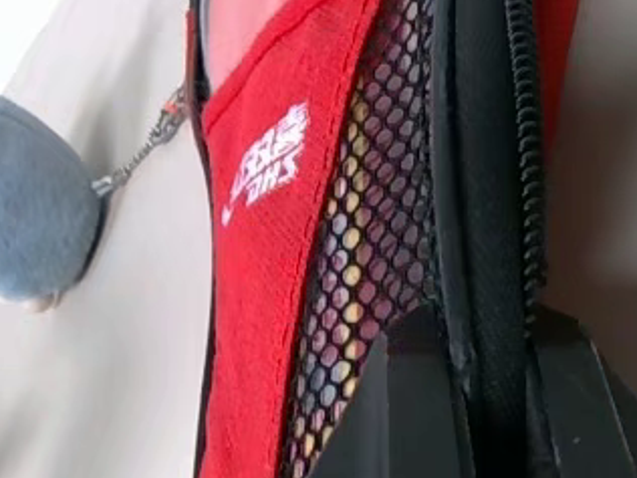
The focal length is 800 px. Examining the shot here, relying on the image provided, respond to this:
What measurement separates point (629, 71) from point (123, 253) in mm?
266

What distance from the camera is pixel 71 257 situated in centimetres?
37.7

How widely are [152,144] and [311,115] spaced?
24.0 centimetres

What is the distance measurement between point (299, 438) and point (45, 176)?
28.4 centimetres

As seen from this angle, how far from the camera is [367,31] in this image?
123 millimetres

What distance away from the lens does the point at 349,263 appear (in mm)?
110

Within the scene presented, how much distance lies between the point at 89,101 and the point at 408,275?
0.422 metres

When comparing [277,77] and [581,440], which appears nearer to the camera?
[581,440]

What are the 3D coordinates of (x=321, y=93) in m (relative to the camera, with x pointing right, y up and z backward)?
(0.001, 0.023, -0.129)

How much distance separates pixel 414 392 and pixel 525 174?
0.085ft

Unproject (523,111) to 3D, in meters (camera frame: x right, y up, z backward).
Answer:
(0.022, 0.014, -0.083)

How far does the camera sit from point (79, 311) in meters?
0.375

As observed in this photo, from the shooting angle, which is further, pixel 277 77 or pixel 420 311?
pixel 277 77

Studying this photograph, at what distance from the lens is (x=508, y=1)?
0.287 feet

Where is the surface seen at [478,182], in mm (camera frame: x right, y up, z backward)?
(16, 6, -80)

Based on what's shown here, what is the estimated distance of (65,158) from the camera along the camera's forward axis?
0.380 metres

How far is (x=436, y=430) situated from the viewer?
0.066 m

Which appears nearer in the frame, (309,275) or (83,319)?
(309,275)

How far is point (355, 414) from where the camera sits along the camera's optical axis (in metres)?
0.071

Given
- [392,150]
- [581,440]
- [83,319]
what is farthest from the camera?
[83,319]

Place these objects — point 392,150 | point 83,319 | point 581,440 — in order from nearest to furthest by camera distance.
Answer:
1. point 581,440
2. point 392,150
3. point 83,319

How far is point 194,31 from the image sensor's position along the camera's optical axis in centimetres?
23.9

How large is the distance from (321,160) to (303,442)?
42 millimetres
